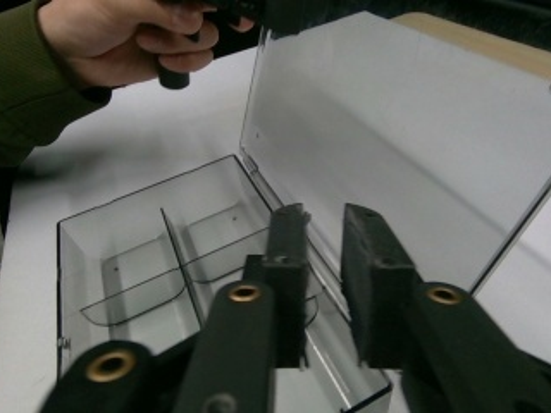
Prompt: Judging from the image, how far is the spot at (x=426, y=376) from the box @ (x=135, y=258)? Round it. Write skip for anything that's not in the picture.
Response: Taking depth into account, the spot at (x=426, y=376) and the box @ (x=135, y=258) are 0.24m apart.

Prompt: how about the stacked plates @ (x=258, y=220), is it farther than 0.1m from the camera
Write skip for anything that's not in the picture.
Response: skip

